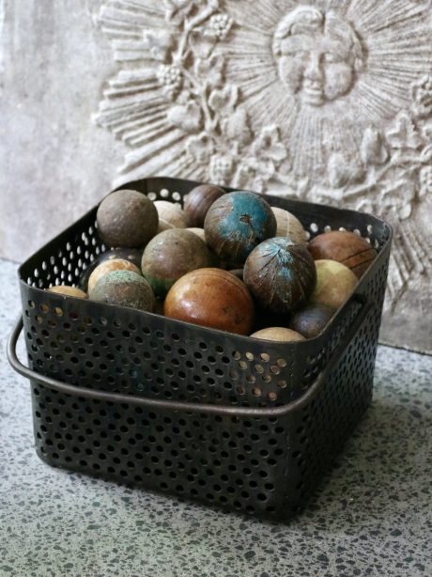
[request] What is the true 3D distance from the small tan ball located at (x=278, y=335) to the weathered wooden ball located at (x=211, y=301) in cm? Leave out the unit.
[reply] 8
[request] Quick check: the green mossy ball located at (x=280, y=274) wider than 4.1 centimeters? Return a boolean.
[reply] True
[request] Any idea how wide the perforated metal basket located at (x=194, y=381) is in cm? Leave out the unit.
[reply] 35
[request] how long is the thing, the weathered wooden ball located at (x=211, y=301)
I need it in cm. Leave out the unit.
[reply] 9
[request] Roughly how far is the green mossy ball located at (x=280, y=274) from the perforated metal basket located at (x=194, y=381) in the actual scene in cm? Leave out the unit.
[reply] 15
